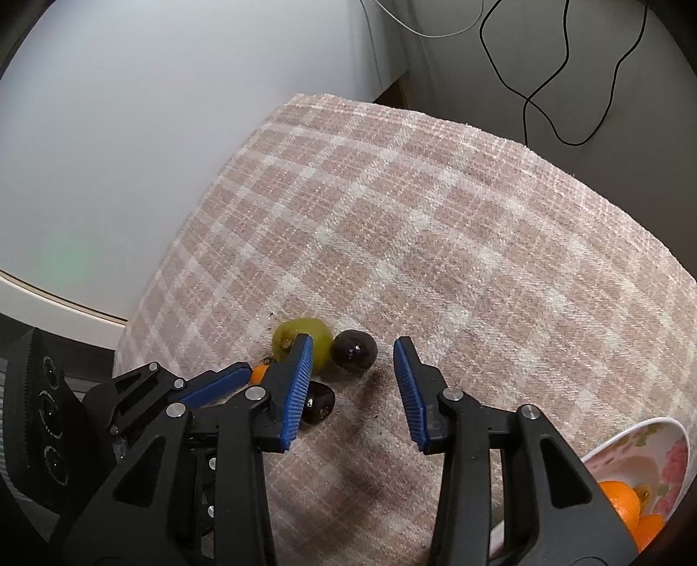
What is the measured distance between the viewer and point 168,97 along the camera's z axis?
0.166m

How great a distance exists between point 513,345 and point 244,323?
0.543ft

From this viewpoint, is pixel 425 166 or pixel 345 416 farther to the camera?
pixel 425 166

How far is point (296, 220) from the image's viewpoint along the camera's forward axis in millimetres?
184

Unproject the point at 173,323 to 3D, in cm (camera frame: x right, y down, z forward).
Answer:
(-15.3, 4.2, 19.2)

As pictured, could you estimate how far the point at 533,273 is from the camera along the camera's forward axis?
0.125m

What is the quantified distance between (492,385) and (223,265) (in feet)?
0.656

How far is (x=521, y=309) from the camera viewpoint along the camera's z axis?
12.1 cm

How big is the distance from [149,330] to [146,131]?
192 millimetres

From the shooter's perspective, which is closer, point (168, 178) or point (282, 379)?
point (282, 379)

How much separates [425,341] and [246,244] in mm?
145

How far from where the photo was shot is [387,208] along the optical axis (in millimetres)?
165

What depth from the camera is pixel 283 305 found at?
0.165 m

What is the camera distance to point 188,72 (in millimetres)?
165

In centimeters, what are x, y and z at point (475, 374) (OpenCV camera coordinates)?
(6.4, 5.1, 11.9)

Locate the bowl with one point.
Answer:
(632, 440)

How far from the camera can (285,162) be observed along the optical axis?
0.210 meters

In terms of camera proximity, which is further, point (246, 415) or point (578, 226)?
point (578, 226)
